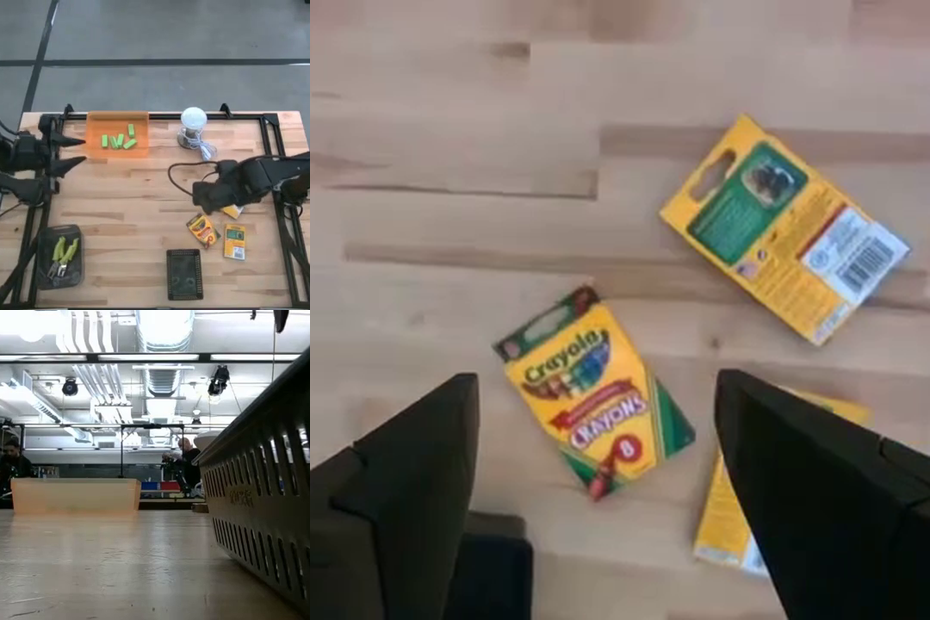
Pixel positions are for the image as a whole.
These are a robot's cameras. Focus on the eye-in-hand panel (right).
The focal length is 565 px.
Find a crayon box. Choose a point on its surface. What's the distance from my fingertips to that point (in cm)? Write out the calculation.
Where the fingertips would meet: pixel (612, 406), depth: about 10.9 cm
Crayon box: pixel (595, 392), depth: about 33.0 cm
Ahead = object depth - fingertip depth = 33.0 - 10.9 = 22.1 cm
Right of the fingertips: about 1.1 cm
Down from the fingertips: about 2.9 cm
Total distance = sqrt(ahead^2 + right^2 + down^2) = sqrt(22.1^2 + 1.1^2 + 2.9^2) = 22.3 cm
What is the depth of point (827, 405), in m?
0.319
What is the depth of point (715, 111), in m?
0.311
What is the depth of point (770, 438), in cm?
9.0
